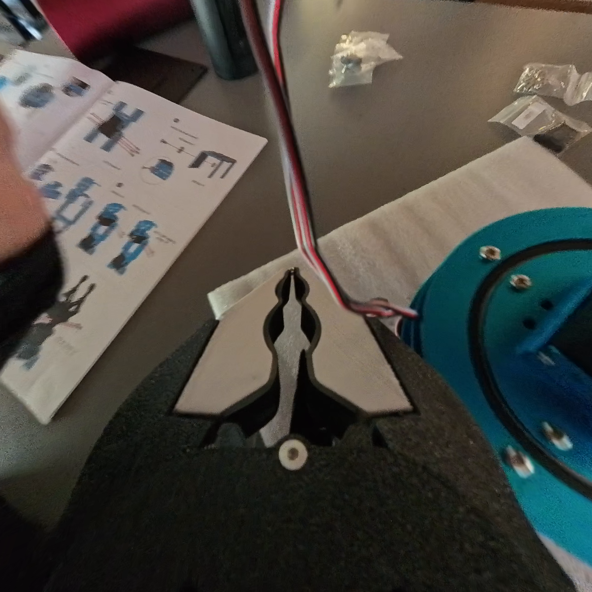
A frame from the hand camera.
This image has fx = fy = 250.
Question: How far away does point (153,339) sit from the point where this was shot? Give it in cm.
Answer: 18.3 centimeters

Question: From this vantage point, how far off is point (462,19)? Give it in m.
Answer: 0.257 meters

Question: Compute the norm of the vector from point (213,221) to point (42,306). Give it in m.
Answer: 0.144 meters

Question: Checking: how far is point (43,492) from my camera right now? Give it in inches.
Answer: 6.2 inches

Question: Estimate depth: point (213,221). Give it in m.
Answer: 0.212 meters

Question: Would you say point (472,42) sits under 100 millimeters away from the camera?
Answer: no

